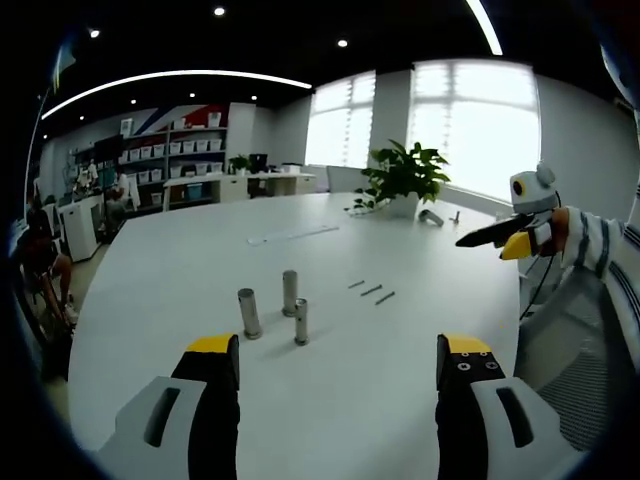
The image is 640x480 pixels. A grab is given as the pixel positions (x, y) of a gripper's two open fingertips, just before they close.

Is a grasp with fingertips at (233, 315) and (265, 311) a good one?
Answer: Yes

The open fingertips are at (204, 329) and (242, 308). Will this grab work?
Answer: No

